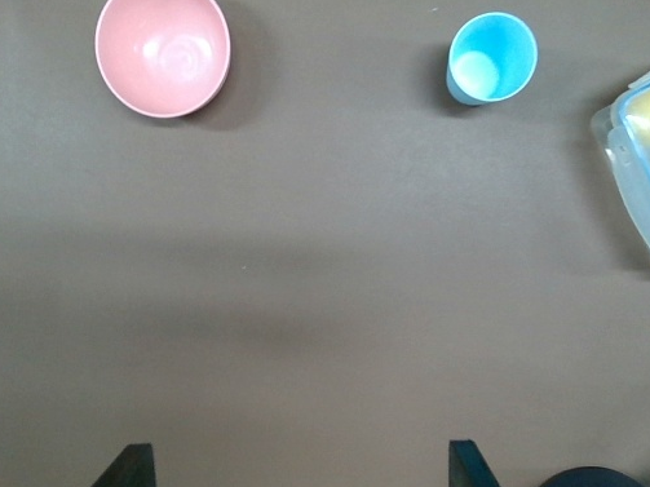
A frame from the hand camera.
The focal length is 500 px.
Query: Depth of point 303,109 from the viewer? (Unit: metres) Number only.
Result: 0.543
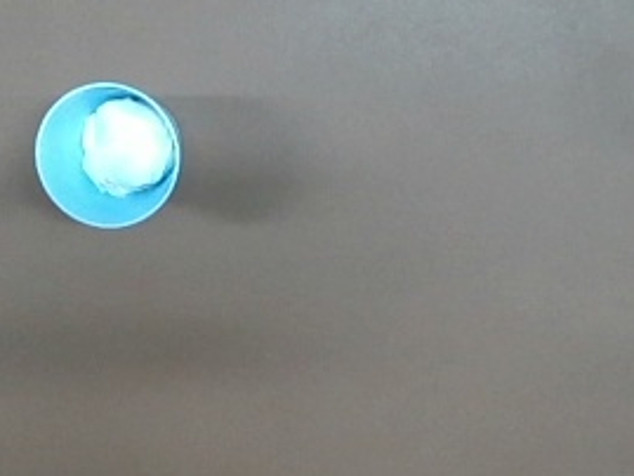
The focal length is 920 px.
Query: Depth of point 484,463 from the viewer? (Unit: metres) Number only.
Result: 0.596
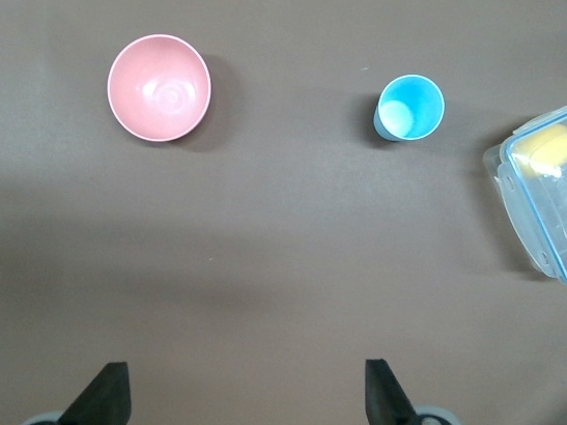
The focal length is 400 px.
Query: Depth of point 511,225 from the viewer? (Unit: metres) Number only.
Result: 0.556
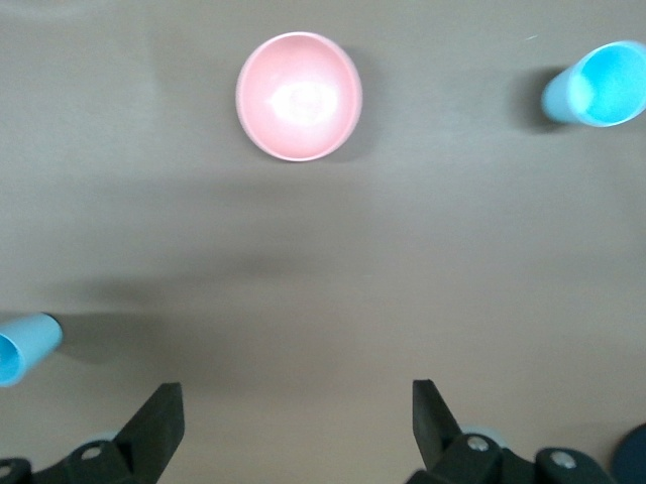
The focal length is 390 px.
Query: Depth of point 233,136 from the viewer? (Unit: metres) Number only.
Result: 0.494
